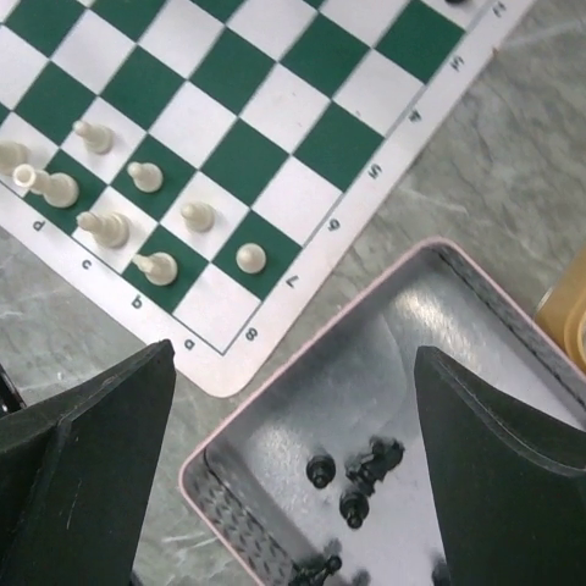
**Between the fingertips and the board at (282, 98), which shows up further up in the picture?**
the board at (282, 98)

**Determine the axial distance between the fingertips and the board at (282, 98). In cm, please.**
~18.9 centimeters

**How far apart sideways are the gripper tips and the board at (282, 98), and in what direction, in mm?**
left 12 millimeters

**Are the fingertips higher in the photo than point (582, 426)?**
yes

